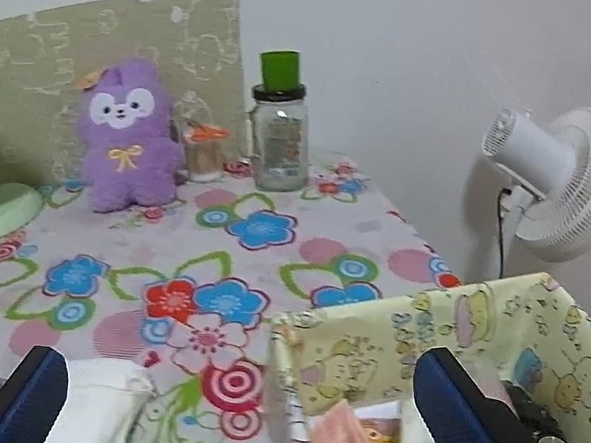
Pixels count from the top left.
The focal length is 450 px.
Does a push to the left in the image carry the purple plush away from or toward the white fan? away from
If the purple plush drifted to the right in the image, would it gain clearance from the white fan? no
